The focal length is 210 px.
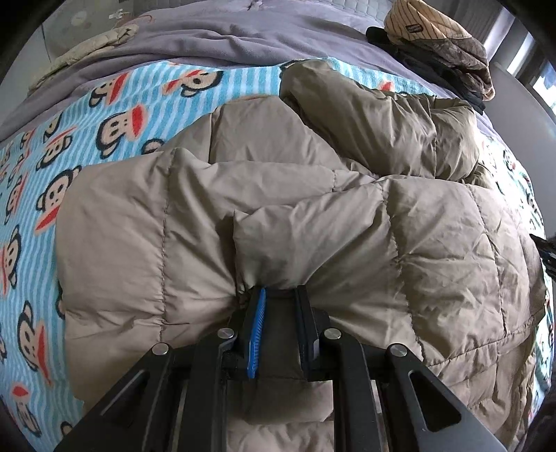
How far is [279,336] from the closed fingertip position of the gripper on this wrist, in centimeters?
3.8

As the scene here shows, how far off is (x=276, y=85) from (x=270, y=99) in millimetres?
109

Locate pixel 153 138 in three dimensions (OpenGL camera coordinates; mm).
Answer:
(-123, 96, -164)

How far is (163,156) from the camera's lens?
0.329 ft

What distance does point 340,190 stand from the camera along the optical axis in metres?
0.119

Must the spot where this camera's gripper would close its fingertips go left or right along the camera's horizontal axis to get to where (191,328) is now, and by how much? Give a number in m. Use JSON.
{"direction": "left", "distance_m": 0.046}

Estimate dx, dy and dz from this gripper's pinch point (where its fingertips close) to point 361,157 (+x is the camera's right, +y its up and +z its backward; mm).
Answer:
(58, 92, -7)

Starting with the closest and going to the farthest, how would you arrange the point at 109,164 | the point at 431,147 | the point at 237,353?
the point at 237,353, the point at 109,164, the point at 431,147

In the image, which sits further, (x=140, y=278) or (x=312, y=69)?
(x=312, y=69)

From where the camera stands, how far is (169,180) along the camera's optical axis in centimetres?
10.0

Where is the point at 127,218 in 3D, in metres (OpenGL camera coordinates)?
(-0.077, 0.009, -0.087)

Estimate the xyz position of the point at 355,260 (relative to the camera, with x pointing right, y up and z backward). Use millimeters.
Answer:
(39, -12, -107)

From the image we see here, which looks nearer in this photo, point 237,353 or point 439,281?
point 237,353

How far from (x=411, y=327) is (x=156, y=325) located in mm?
140

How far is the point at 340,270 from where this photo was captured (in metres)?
0.106

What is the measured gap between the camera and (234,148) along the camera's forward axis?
0.391 feet

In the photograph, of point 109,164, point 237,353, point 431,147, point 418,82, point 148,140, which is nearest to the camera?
point 237,353

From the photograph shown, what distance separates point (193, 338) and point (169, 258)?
4.3 cm

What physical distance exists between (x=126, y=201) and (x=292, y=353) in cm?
11.1

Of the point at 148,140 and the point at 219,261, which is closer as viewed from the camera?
the point at 219,261

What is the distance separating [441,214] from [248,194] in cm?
12.8

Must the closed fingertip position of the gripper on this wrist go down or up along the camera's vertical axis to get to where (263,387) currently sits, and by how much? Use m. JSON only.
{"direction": "down", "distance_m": 0.033}

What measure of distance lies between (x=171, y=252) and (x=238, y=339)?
0.183 feet

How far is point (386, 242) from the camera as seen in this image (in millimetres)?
111

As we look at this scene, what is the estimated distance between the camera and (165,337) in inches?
3.52

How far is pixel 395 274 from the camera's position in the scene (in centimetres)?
10.8

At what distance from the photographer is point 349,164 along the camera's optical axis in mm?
138
